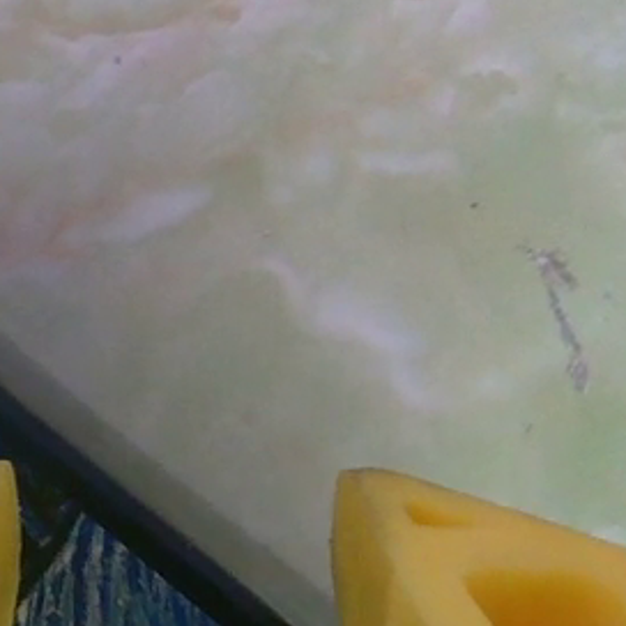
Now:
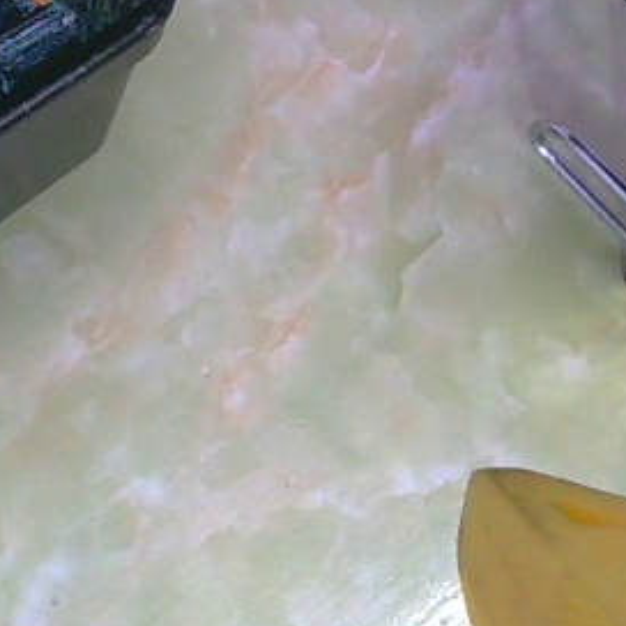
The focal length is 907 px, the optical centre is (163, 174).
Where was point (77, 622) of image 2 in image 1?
out of view
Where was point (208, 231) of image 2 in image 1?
out of view
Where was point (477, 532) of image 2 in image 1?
on the gripper
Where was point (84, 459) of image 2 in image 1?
out of view
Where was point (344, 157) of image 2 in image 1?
out of view
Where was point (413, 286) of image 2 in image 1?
out of view
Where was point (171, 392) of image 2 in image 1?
out of view
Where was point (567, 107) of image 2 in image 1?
out of view
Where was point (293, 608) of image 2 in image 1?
out of view
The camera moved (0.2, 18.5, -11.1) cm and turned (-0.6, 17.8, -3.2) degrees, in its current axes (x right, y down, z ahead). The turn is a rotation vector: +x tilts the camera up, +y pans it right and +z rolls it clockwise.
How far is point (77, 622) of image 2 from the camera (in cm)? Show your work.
Same point in image 1: out of view, so can't triangulate
Estimated depth ≈ 21.5 cm
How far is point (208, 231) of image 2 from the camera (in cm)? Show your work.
Same point in image 1: out of view, so can't triangulate
Estimated depth ≈ 24.9 cm
